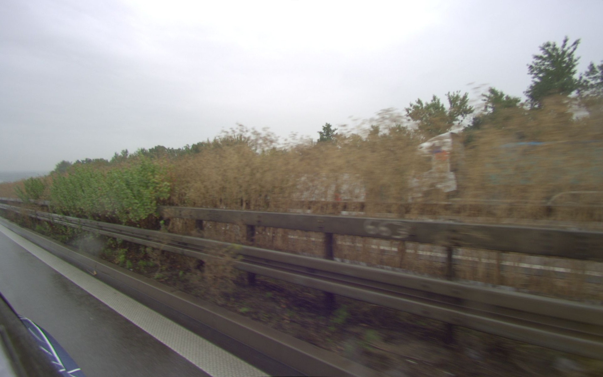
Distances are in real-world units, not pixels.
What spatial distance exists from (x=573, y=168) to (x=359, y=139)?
2.03 meters

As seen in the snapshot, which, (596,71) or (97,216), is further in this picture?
(97,216)

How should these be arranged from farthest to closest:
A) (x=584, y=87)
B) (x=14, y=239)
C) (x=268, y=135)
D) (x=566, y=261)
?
(x=14, y=239) → (x=268, y=135) → (x=584, y=87) → (x=566, y=261)

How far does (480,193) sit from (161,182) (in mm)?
5072

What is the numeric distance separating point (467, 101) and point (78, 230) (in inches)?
398

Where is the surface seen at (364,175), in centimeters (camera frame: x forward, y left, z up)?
(356, -77, 13)

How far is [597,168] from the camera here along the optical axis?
2.50 meters

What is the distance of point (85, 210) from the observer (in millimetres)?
8356

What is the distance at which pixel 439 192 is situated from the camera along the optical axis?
9.82 feet

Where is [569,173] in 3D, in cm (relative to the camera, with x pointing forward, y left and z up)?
(228, -199, 9)

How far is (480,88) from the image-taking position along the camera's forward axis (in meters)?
3.33

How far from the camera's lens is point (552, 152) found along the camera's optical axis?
99.6 inches

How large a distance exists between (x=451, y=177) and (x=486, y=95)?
941 millimetres

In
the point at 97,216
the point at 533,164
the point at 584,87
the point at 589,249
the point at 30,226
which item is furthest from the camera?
the point at 30,226

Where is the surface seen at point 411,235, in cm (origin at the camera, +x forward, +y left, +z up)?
(276, -101, -41)

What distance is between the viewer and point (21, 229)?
1208 centimetres

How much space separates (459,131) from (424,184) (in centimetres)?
66

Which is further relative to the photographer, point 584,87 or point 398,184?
point 398,184

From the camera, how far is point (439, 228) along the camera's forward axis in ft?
8.59

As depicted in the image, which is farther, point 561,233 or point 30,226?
point 30,226

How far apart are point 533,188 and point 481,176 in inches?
20.7

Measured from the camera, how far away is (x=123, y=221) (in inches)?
283

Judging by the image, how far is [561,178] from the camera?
8.00 ft
